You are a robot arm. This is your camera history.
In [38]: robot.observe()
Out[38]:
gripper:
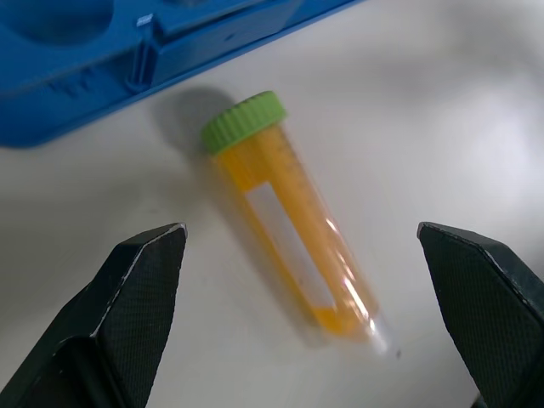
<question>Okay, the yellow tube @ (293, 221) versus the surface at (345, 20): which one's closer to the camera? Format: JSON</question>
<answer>{"result": "yellow tube @ (293, 221)"}</answer>
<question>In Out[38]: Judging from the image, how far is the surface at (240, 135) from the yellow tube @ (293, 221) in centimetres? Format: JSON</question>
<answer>{"result_cm": 4.2}</answer>
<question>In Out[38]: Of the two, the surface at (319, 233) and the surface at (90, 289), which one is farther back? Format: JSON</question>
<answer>{"result": "surface at (319, 233)"}</answer>
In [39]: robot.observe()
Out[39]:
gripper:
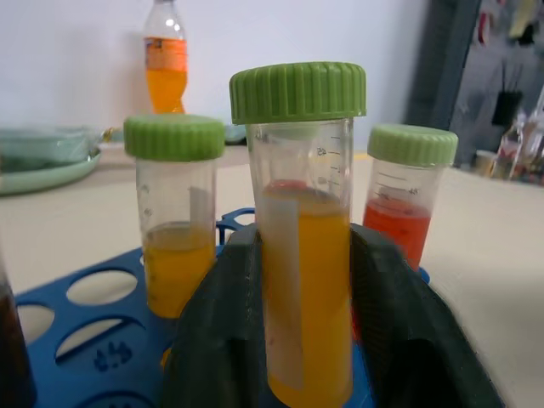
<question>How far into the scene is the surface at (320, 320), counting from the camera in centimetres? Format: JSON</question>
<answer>{"result_cm": 9.0}</answer>
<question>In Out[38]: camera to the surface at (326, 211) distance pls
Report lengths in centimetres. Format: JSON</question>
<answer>{"result_cm": 17.1}</answer>
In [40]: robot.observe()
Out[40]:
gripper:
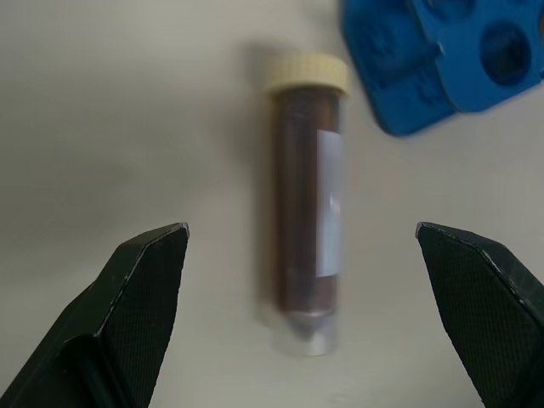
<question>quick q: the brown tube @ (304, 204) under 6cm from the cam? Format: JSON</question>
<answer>{"result": false}</answer>
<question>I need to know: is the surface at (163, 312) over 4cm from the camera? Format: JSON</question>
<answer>{"result": true}</answer>
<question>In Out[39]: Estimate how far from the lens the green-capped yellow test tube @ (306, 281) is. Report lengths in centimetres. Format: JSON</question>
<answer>{"result_cm": 8.7}</answer>
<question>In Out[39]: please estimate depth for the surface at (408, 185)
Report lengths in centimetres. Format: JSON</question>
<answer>{"result_cm": 14.2}</answer>
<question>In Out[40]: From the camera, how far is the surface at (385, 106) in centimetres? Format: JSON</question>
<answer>{"result_cm": 17.0}</answer>
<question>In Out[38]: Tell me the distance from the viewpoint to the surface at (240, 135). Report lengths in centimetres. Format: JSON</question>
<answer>{"result_cm": 13.0}</answer>
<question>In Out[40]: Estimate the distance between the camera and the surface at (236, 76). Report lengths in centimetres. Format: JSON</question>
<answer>{"result_cm": 15.0}</answer>
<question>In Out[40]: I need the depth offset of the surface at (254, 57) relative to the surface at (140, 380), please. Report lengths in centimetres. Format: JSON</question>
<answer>{"result_cm": 8.7}</answer>
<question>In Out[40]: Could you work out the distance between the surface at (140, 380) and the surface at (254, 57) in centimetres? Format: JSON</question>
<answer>{"result_cm": 13.6}</answer>
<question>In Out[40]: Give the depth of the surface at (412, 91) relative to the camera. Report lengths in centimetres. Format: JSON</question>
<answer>{"result_cm": 16.7}</answer>
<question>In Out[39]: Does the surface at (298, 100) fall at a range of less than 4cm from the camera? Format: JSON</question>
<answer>{"result": false}</answer>
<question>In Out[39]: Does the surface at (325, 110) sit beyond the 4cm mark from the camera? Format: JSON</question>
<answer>{"result": true}</answer>
